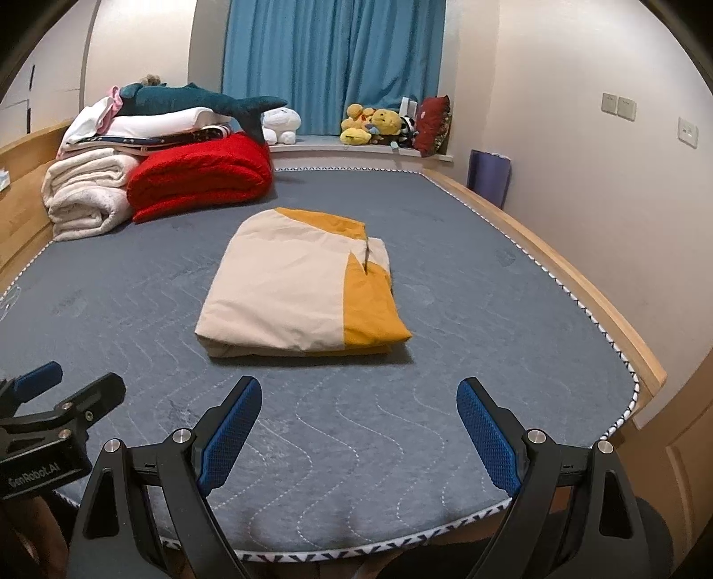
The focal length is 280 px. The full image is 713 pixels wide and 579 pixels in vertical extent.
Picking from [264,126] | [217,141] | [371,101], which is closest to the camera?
[217,141]

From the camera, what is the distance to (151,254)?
1.978 ft

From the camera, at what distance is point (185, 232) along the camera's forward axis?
71.1cm

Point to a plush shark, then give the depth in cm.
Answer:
(196, 100), 74.2 cm

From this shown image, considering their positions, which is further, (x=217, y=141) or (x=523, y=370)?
(x=217, y=141)

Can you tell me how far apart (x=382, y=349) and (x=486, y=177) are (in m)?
1.26

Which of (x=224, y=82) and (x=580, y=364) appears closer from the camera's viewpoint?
(x=580, y=364)

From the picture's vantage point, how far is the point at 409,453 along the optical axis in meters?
0.28

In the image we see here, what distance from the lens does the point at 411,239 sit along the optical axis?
0.72 meters

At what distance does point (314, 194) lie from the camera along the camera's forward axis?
3.260ft

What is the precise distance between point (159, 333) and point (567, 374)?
71.8 centimetres

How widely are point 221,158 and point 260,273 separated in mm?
623

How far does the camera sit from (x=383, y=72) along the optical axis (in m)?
1.57

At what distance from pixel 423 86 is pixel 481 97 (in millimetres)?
664

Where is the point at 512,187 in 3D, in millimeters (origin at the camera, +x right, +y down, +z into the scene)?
(829, -609, 1226)

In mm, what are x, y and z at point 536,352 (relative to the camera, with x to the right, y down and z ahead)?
(319, 91, 412)

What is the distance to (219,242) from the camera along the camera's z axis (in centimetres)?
66.2

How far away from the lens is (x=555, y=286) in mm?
595
